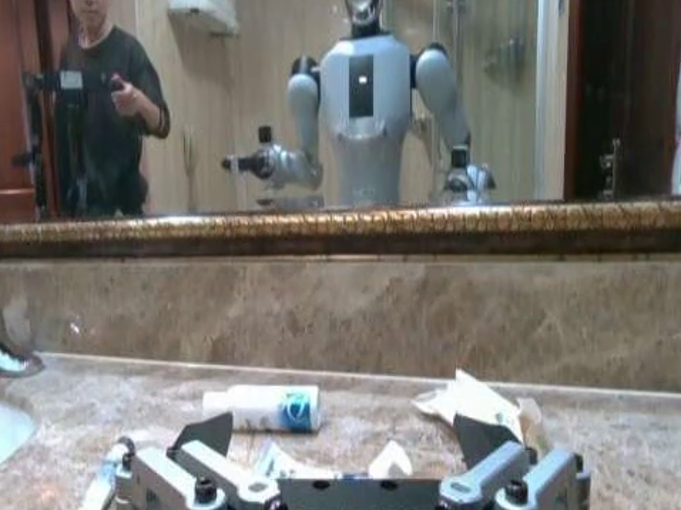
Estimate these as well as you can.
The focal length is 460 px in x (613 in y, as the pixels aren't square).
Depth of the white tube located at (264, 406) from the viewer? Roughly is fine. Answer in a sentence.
The estimated depth of the white tube located at (264, 406) from the camera is 53 centimetres.
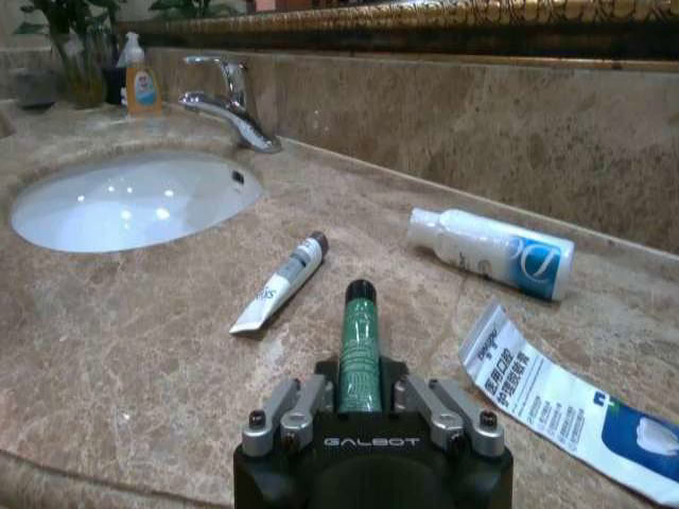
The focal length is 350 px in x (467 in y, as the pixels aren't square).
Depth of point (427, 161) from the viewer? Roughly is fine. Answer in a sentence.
The estimated depth of point (427, 161) from the camera is 50 centimetres.
